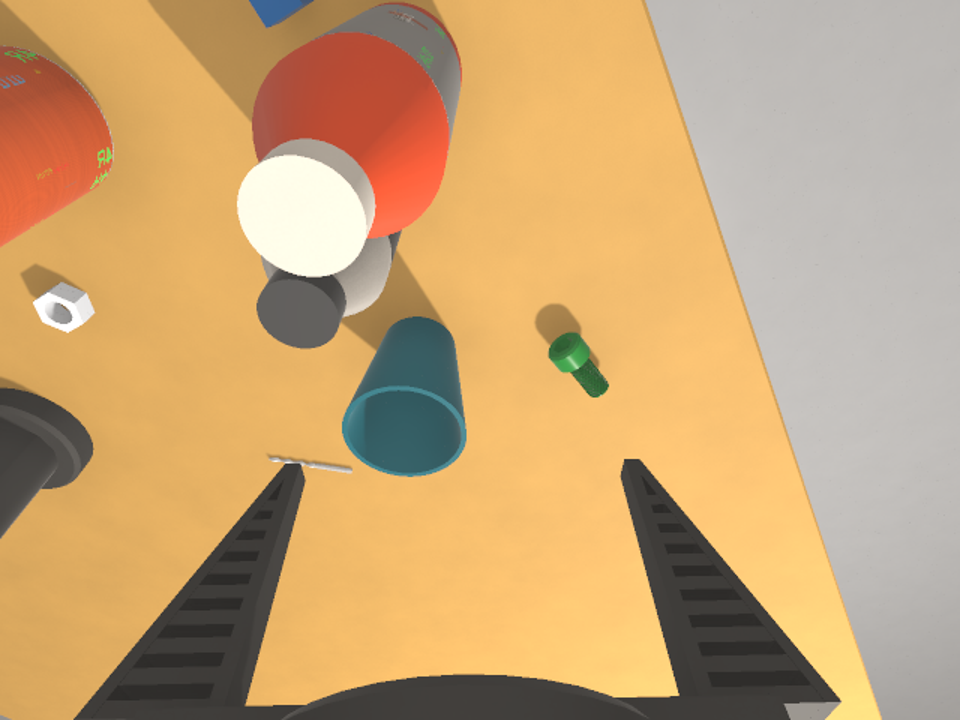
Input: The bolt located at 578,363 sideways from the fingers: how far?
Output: It's 71 mm right.
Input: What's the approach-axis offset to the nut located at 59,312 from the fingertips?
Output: Around 211 mm to go.
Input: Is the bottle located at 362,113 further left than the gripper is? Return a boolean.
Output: true
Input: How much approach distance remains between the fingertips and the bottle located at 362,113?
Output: 59 mm.
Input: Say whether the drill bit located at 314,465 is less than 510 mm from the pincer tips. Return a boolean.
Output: true
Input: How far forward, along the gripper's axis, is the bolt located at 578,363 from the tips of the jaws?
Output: Still 180 mm.
